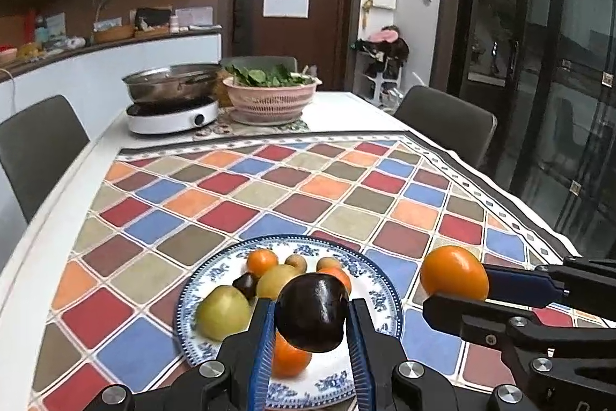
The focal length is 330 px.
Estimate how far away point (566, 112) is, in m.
1.06
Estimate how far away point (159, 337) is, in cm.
27.7
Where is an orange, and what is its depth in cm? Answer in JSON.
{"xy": [453, 270], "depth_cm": 13.4}
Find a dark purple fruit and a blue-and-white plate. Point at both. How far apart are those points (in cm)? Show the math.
Dark purple fruit: pixel (313, 301), depth: about 10.8 cm
Blue-and-white plate: pixel (324, 384), depth: about 24.3 cm
Gap across the image: about 10.2 cm
Depth gap = 24.3 - 10.8 = 13.5 cm
Straight-line distance = sqrt(gap across the image^2 + depth gap^2) = sqrt(10.2^2 + 13.5^2) = 16.9 cm
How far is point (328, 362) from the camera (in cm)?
26.7
